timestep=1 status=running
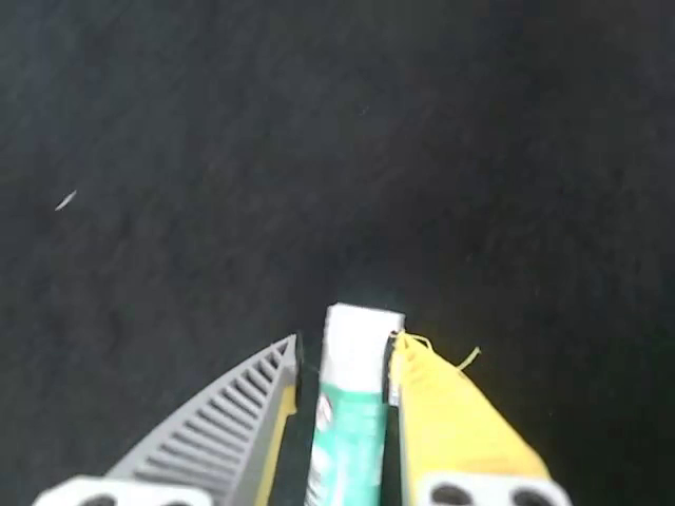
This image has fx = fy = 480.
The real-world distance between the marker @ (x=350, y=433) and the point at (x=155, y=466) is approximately 2 inches.
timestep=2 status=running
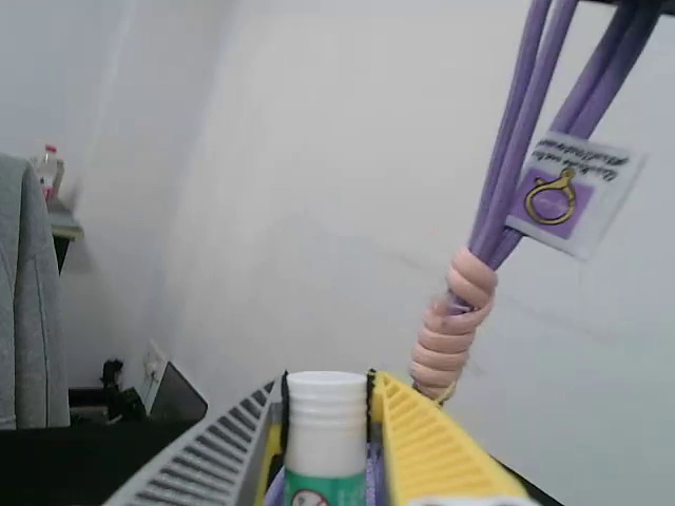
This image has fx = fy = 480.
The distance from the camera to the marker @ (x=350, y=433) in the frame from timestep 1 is 5 inches.
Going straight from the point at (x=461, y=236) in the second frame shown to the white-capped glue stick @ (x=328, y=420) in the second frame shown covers 29 inches.
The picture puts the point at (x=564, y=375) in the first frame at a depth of 6 inches.
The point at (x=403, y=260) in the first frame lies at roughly 6 inches from the camera.
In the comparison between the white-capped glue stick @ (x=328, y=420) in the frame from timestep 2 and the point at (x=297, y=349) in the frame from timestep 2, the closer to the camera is the white-capped glue stick @ (x=328, y=420) in the frame from timestep 2.
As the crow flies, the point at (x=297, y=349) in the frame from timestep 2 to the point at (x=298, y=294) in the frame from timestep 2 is 5 inches.
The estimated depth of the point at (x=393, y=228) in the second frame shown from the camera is 37 inches.
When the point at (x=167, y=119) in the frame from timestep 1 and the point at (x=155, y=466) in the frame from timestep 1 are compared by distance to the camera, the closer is the point at (x=155, y=466) in the frame from timestep 1.
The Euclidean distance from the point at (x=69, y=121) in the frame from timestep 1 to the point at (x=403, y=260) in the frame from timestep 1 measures 5 inches.
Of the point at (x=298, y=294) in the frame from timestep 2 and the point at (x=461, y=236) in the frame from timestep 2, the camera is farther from the point at (x=298, y=294) in the frame from timestep 2.
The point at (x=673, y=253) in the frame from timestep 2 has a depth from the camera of 24 inches.
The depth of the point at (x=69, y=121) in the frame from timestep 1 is 6 inches.
